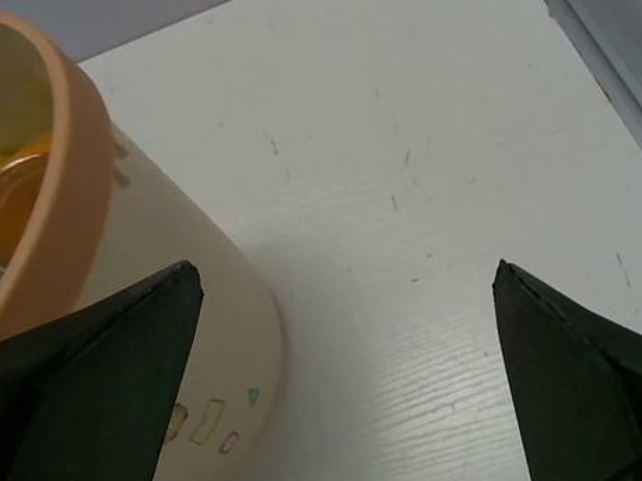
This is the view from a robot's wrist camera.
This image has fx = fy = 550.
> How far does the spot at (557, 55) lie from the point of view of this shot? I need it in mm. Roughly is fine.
around 441 mm
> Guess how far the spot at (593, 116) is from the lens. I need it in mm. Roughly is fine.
around 405 mm
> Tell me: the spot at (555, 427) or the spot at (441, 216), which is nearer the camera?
the spot at (555, 427)
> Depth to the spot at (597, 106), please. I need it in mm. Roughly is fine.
around 408 mm
